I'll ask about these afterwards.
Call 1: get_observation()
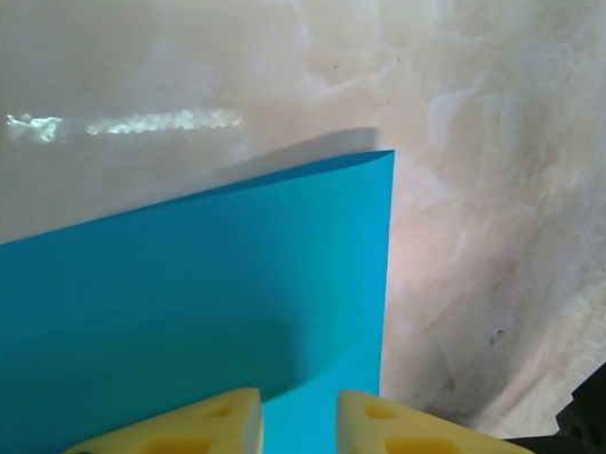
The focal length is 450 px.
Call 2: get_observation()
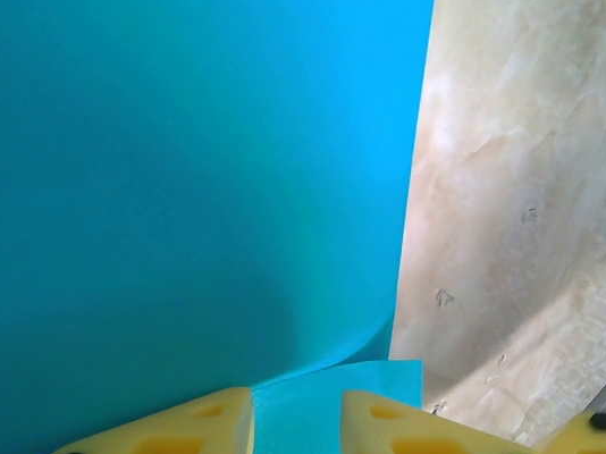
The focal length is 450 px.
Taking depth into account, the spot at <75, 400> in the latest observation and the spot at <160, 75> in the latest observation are 2 in apart.
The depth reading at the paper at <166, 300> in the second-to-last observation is 3 in.
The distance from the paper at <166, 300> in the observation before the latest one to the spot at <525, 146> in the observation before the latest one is 5 in.
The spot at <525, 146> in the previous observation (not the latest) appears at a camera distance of 6 in.
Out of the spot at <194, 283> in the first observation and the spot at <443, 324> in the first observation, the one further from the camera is the spot at <443, 324> in the first observation.
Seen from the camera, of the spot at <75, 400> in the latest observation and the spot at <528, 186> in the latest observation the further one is the spot at <528, 186> in the latest observation.
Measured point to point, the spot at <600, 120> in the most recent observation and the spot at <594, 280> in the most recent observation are 5 in apart.
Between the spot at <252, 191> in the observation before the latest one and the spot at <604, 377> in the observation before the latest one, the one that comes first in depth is the spot at <252, 191> in the observation before the latest one.
